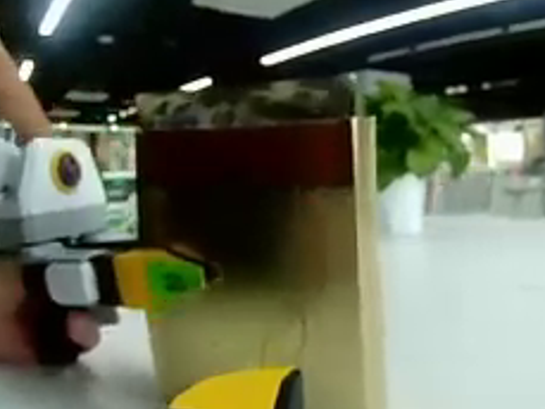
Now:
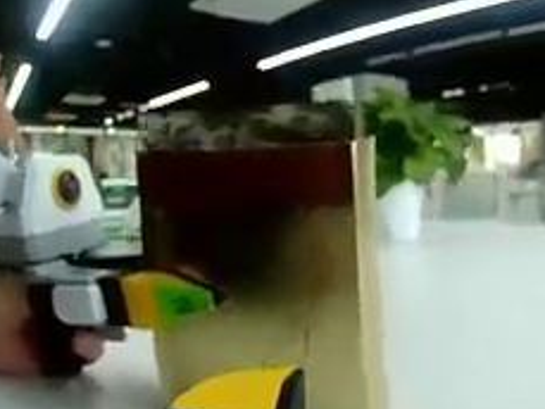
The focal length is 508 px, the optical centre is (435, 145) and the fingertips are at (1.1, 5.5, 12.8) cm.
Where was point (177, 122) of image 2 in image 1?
[174, 101]
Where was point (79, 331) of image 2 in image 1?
[73, 313]
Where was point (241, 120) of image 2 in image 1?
[239, 97]
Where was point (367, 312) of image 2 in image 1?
[366, 303]
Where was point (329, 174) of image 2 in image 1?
[329, 153]
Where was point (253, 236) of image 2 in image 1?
[249, 217]
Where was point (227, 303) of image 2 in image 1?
[219, 281]
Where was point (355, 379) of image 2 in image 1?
[353, 367]
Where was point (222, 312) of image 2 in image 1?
[216, 295]
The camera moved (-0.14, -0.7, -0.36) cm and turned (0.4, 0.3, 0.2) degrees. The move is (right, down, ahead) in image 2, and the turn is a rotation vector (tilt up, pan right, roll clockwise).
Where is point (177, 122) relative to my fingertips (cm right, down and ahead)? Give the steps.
Match in image 1: (174, 101)
Lens distortion: too large to triangulate
Estimated depth ≈ 24.1 cm
Right of the camera ≈ -13.6 cm
Down from the camera ≈ -1.2 cm
Offset = (right, down, depth) − fingertips = (-13.6, -1.2, 24.1) − (1.1, 5.5, 12.8) = (-14.7, -6.7, 11.3) cm
Would closing now pinch that exact spot? no
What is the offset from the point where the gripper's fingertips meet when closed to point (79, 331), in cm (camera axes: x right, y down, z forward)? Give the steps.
Match in image 1: (73, 313)
Lens distortion: noticeable, but triangulation still works here
With the camera's turn undone = (73, 313) rotated by (-0.4, -0.3, -0.2) degrees = (69, 319)
Shift in y = 319 − 331 = -12 px
Pixels from centre = 319 − 145 = 174 px
Depth = (focal length × move down − pixels from centre × move ahead) / shift = (508 × (-0.7) − 174 × (-0.36)) / (-12) = (-355.6 − (-62.64)) / (-12) = -292.96 / (-12) = 24.4 cm
Right of the camera ≈ -22.4 cm
Down from the camera ≈ 11.7 cm
Offset = (right, down, depth) − fingertips = (-22.4, 11.7, 24.4) − (1.1, 5.5, 12.8) = (-23.5, 6.2, 11.6) cm
Would closing now pinch that exact spot? no
